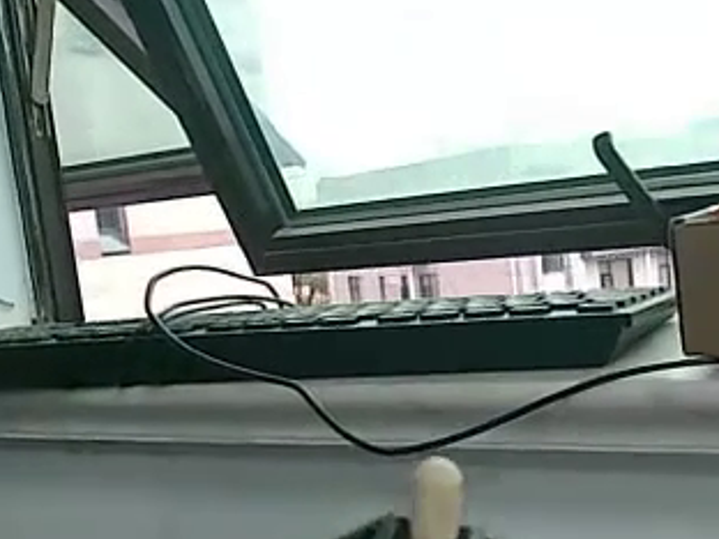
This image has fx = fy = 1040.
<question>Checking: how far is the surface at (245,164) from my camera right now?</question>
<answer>84.6 centimeters.</answer>
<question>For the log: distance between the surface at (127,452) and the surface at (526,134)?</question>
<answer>Roughly 36.0 centimeters.</answer>
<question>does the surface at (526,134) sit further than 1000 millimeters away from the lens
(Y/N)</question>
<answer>N</answer>
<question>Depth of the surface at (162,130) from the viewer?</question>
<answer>Close to 106.6 centimeters.</answer>
